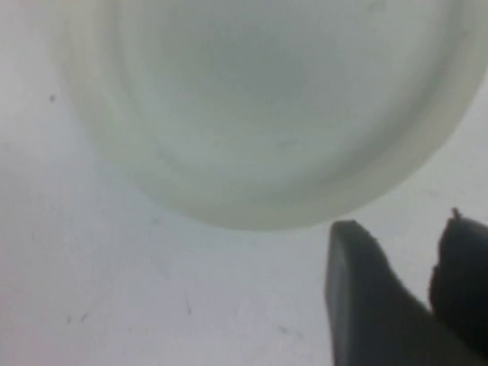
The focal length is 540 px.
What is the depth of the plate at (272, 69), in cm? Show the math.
Physical size ≈ 19.6 cm
Opposite edges: (67, 81), (480, 81)
Size in pixels = 480 - 67 = 413 px
Distance from the camera = focal length · physical size / size in pixels = 540 · 19.6 / 413 = 25.6 cm
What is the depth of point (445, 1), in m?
0.20
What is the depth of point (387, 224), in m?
0.22
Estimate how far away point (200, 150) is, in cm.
25.6
